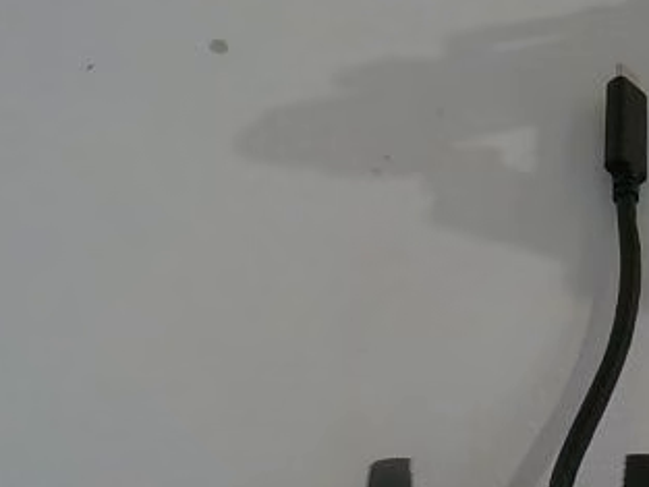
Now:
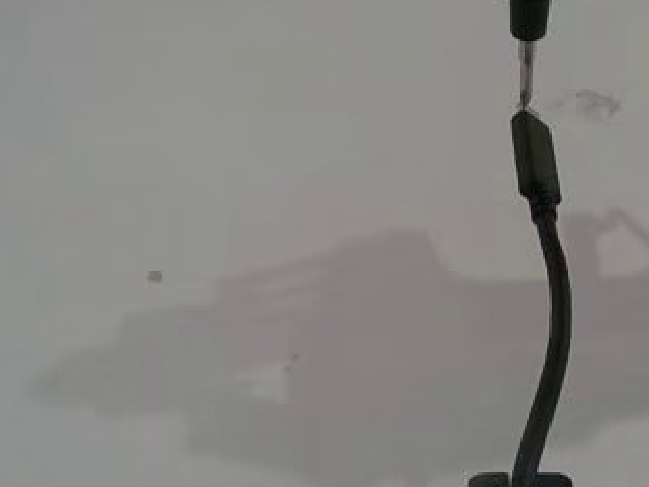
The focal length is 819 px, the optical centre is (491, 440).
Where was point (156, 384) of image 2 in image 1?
[219, 173]
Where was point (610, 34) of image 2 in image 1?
out of view
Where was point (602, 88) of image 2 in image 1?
out of view
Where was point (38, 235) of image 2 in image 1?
out of view
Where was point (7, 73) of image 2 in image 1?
out of view
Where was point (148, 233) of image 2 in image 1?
out of view
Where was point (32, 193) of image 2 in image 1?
out of view
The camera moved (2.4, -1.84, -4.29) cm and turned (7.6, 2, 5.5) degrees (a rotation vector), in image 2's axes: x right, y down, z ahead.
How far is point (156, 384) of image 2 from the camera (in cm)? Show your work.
Match in image 1: (219, 173)
Lens distortion: small
Without the rotation = (219, 173) rotated by (-7.6, -2, -5.5) degrees = (177, 314)
Parallax in y = 314 − 384 = -70 px
Pixels from centre = 314 − 440 = -126 px
Depth = (focal length × move down − pixels from centre × move ahead) ÷ parallax = (819 × (-1.84) − (-126) × (-4.29)) ÷ (-70) = (-1506.96 − 540.54) ÷ (-70) = -2047.5 ÷ (-70) = 29.2 cm
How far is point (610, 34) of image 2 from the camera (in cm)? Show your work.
Match in image 1: out of view, so can't triangulate
Depth by eye ≈ 36.5 cm
